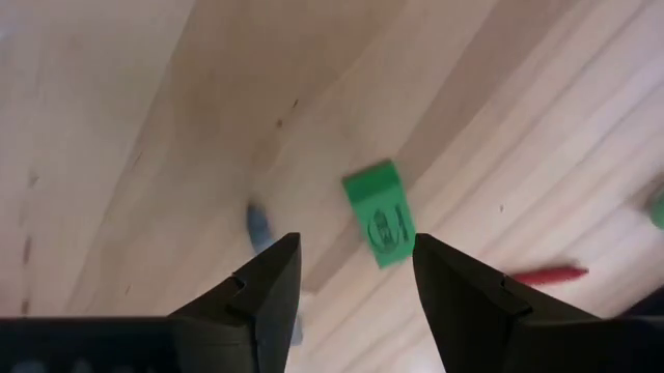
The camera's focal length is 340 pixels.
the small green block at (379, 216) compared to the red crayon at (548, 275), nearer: small green block
